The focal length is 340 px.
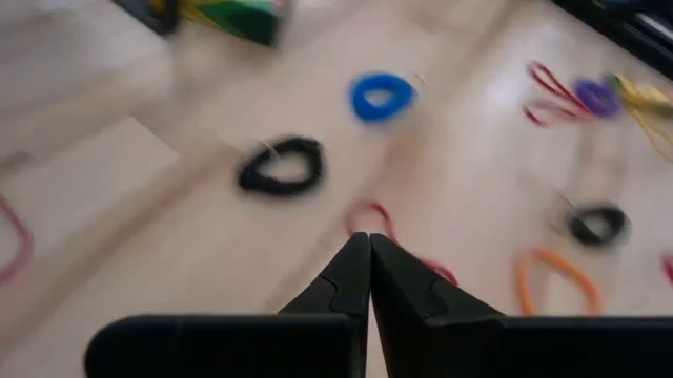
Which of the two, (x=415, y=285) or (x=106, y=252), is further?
(x=106, y=252)

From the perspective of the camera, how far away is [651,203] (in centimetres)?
30.7

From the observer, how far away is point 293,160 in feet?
0.708

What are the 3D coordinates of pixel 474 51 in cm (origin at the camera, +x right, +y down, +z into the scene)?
(14.0, -14.5, 34.9)

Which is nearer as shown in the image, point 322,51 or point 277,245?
point 277,245

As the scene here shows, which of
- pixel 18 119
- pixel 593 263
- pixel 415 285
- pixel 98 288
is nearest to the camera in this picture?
pixel 415 285

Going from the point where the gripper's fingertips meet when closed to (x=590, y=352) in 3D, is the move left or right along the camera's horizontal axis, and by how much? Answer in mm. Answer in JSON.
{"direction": "right", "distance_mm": 16}

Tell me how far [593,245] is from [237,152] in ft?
0.883

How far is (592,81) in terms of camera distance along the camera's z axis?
1.277ft

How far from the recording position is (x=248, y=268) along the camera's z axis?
174 mm

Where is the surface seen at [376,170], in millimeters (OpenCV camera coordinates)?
(26, -15, 232)

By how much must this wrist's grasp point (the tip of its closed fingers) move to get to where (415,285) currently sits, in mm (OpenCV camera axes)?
(6, 0, -39)

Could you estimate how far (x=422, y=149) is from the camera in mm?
254

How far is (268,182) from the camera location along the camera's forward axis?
0.652 feet

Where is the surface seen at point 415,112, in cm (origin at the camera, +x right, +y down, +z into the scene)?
(6.1, -6.4, 27.3)

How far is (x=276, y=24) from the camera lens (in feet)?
0.812

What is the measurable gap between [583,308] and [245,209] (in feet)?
0.747

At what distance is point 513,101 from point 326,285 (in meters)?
0.322

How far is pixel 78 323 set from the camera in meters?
0.142

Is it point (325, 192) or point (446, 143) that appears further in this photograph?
point (446, 143)

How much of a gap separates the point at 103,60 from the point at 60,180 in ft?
0.292

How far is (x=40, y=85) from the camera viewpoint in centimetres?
19.1

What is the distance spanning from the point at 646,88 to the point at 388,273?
484mm

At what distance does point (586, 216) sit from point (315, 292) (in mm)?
287

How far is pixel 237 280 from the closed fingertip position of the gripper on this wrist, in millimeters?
90

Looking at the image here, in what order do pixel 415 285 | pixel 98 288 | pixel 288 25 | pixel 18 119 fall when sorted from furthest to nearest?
pixel 288 25 → pixel 18 119 → pixel 98 288 → pixel 415 285

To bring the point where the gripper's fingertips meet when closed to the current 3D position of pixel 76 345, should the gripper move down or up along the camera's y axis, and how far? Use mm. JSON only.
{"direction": "down", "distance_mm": 44}
